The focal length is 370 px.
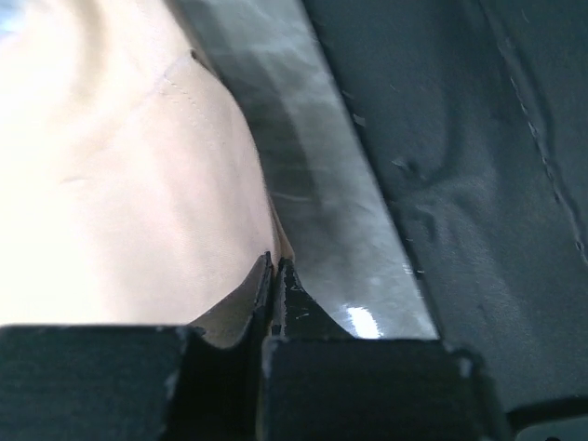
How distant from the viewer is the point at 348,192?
0.17 meters

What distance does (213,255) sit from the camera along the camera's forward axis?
0.18 meters

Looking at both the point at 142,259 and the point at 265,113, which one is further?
the point at 142,259

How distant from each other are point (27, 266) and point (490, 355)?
25.7 cm

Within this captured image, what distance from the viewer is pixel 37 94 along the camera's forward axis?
193mm

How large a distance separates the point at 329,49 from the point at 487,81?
0.07 m

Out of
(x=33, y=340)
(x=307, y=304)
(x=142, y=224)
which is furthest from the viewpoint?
(x=142, y=224)

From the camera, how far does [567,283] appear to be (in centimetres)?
14.7

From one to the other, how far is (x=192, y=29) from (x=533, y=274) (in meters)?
0.19

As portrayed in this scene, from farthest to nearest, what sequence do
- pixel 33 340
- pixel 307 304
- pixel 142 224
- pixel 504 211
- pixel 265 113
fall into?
pixel 142 224 → pixel 265 113 → pixel 504 211 → pixel 307 304 → pixel 33 340

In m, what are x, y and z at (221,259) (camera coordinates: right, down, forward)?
(-0.036, 0.020, 0.184)

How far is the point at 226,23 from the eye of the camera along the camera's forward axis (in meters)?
0.17

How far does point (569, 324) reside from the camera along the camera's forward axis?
0.490 feet

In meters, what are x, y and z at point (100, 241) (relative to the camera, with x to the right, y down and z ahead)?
(-0.108, 0.012, 0.202)

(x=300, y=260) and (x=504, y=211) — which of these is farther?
(x=300, y=260)

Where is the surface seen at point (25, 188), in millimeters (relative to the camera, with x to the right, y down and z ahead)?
(-154, -18, 206)

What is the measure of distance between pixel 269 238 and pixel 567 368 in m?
0.14

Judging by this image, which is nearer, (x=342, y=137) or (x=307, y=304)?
(x=307, y=304)

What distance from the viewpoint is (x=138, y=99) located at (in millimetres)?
182

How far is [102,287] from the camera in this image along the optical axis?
0.21 meters

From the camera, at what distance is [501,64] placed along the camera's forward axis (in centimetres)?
14.2

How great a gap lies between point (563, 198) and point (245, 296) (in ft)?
0.43

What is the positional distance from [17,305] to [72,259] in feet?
0.19
